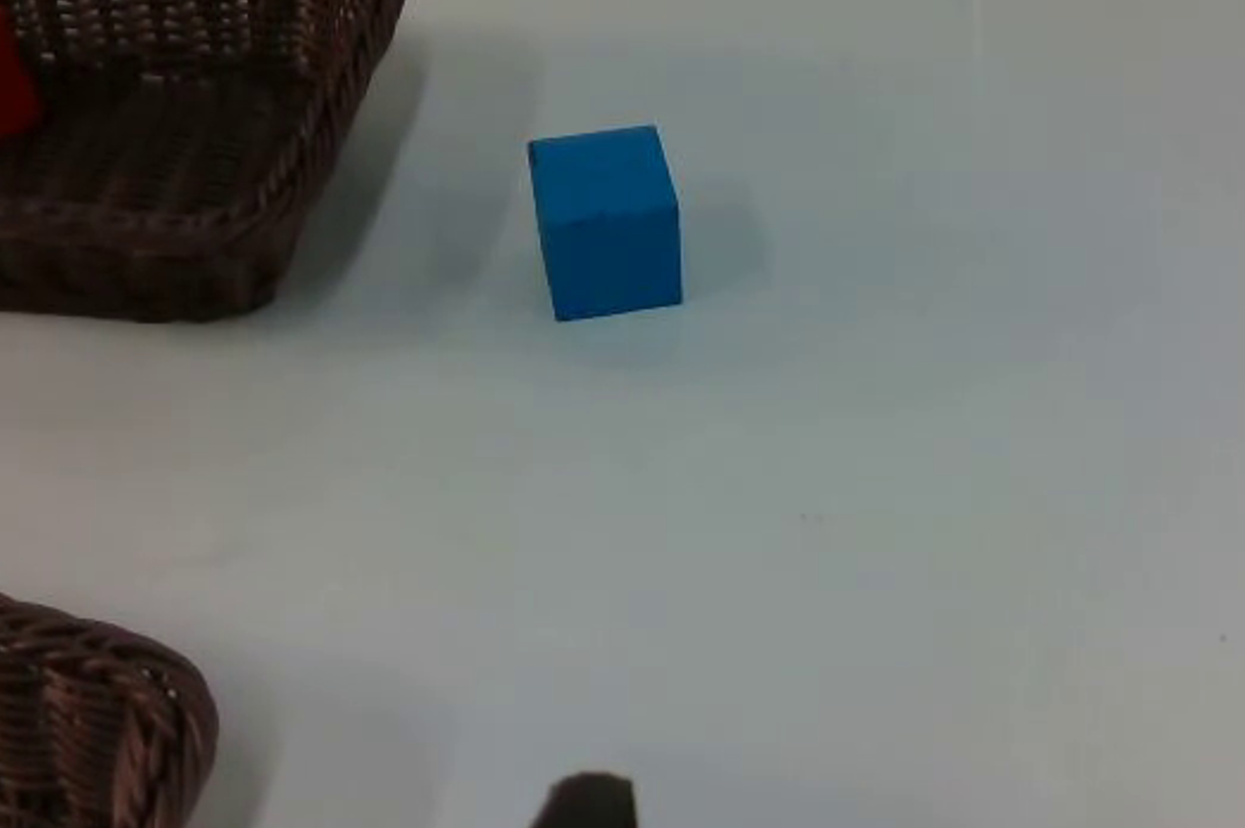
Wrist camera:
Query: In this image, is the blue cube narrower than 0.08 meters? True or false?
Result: True.
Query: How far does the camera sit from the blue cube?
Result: About 0.516 meters.
